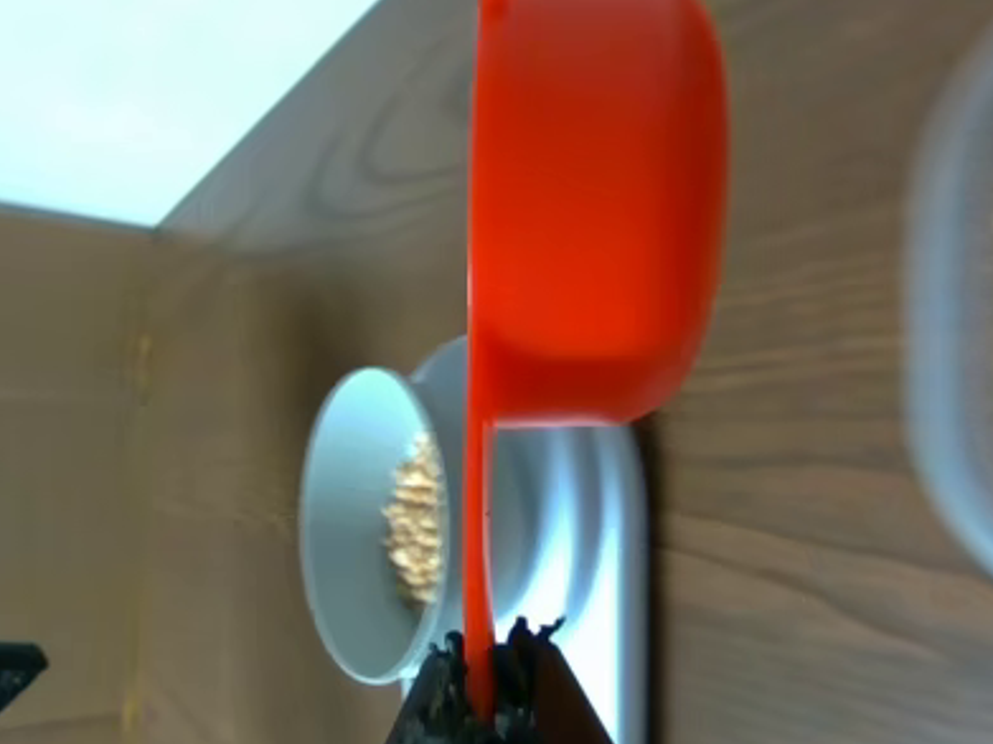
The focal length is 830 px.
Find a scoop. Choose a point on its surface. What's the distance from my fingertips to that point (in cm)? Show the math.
Where the fingertips would meet: pixel (467, 714), depth ≈ 9.5 cm
Scoop: pixel (598, 77), depth ≈ 9.2 cm
Forward = object depth - fingertip depth = 9.2 - 9.5 = -0.3 cm
Right of the fingertips ≈ 1.5 cm
Down from the fingertips ≈ -7.2 cm
Straight-line distance = sqrt(forward^2 + right^2 + down^2) = sqrt((-0.3)^2 + 1.5^2 + (-7.2)^2) = 7.4 cm
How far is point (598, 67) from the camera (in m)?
0.092
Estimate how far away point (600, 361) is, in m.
0.099
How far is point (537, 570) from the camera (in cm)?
30.4
